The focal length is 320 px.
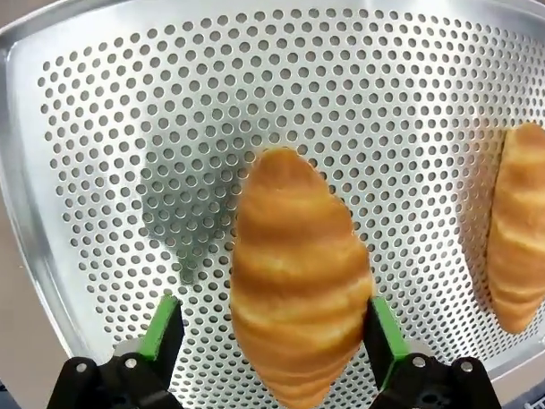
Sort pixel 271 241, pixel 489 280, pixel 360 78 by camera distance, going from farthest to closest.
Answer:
pixel 489 280, pixel 360 78, pixel 271 241

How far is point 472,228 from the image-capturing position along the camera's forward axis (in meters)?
0.171

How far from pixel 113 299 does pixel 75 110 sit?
100mm

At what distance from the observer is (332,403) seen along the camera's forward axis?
0.200m

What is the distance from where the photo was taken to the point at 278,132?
0.143 meters

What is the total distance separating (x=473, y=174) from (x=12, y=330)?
1.029ft

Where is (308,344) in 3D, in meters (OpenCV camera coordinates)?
(0.014, 0.055, 0.120)

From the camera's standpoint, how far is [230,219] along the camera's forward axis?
15.2 centimetres

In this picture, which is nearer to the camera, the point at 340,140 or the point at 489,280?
the point at 340,140

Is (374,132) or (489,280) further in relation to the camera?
(489,280)

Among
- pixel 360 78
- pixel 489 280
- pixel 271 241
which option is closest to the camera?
pixel 271 241

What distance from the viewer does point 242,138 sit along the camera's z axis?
14.2cm

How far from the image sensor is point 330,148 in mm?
147

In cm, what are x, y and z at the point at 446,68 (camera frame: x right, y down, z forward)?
(9.0, -7.1, 14.1)

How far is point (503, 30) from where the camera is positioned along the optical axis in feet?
0.448

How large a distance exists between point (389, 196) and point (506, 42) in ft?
0.405

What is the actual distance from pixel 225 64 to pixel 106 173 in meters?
0.074

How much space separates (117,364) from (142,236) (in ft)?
0.239

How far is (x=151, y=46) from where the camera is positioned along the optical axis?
12.4cm

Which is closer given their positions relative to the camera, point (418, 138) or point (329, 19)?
point (329, 19)

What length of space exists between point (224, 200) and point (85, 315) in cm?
10.9

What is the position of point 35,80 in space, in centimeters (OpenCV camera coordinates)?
(-11.5, -6.1, 11.9)

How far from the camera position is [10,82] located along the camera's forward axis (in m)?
0.116
